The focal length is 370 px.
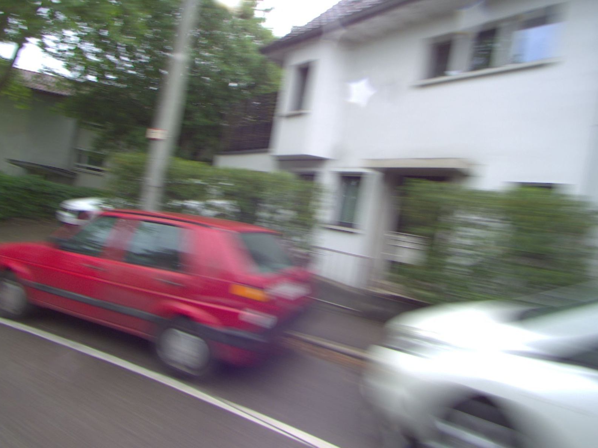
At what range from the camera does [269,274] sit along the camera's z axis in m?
3.53

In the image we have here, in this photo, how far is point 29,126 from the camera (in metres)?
22.0

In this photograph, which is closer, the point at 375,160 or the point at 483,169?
the point at 483,169

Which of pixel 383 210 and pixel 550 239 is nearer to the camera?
pixel 550 239

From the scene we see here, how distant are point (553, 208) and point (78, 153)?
2588 centimetres

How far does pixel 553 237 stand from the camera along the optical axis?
4.79 metres

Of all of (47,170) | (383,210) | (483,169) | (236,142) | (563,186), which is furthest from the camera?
(47,170)

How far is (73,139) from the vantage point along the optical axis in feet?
76.3

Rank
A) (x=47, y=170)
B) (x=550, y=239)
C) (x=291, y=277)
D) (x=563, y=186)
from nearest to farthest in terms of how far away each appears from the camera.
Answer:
(x=291, y=277) → (x=550, y=239) → (x=563, y=186) → (x=47, y=170)

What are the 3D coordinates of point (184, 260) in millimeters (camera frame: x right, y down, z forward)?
(-1350, 420, 4322)

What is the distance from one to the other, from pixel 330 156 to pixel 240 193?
373 cm

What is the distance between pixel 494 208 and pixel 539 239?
0.64 m

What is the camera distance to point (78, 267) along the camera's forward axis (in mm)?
3721

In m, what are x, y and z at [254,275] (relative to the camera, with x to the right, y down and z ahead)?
(-0.40, 0.45, 3.33)

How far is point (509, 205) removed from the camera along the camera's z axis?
5.05m

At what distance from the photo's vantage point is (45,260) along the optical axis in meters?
3.93

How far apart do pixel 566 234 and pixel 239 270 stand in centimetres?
429

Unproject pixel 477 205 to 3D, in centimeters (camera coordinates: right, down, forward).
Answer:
(246, -25, 510)

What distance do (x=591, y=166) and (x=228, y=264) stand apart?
5.92 metres

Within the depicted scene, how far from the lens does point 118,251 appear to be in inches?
143

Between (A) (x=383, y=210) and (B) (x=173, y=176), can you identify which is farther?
(A) (x=383, y=210)

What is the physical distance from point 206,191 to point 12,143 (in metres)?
21.6

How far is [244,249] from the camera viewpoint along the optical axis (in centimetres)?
334
